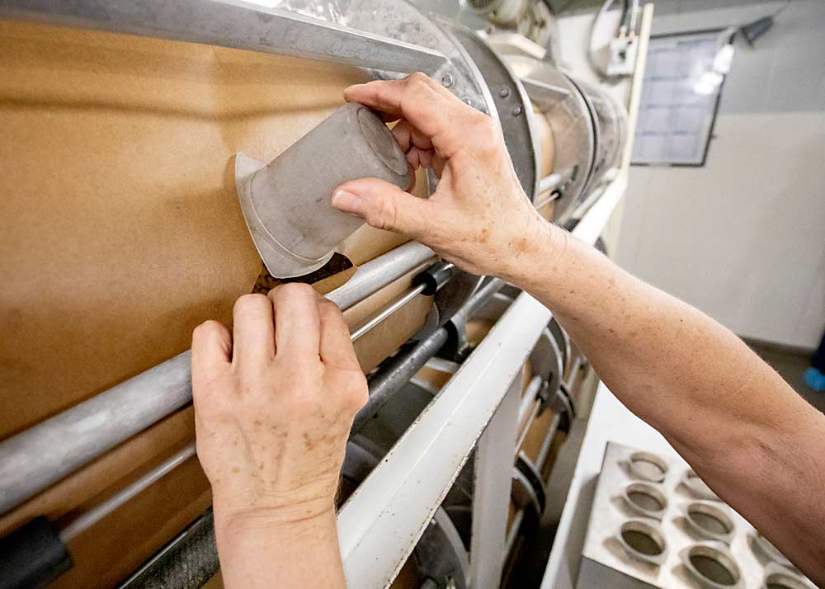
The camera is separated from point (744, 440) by 0.664 meters.
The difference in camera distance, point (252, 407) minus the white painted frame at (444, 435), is -0.234 meters.
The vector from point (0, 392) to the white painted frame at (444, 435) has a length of 0.418 meters.
